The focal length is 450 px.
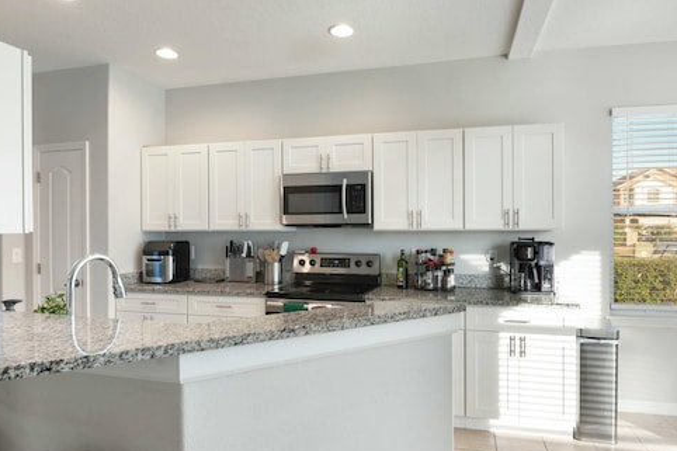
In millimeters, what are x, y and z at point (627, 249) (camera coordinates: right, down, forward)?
(2202, 183, 3339)

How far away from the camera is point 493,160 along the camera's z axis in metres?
3.27

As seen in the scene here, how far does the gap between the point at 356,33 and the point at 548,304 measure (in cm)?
226

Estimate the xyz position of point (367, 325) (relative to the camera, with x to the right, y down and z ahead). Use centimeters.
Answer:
(9, 30, 132)

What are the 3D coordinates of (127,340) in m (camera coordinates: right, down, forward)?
(-0.49, 0.27, 1.05)

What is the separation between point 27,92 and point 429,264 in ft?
8.93

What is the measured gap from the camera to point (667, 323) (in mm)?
3219

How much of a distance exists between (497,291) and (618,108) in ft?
5.39

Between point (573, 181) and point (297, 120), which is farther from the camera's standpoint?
point (297, 120)

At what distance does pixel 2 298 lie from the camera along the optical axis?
13.3ft

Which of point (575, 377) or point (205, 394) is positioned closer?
point (205, 394)

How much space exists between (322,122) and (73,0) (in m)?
1.94

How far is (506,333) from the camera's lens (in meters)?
2.96

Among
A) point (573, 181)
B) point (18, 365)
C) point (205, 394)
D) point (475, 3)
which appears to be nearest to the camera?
point (18, 365)

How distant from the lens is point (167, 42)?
11.0 feet

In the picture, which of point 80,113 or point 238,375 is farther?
point 80,113

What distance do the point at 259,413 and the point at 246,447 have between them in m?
0.09

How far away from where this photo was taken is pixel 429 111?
3.71 meters

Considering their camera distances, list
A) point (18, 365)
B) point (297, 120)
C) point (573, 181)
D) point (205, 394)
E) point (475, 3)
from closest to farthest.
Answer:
point (18, 365) < point (205, 394) < point (475, 3) < point (573, 181) < point (297, 120)

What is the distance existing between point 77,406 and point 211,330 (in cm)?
42

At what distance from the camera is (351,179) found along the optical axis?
3.52 metres

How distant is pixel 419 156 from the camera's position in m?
3.41

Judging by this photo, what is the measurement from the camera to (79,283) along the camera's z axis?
387 centimetres
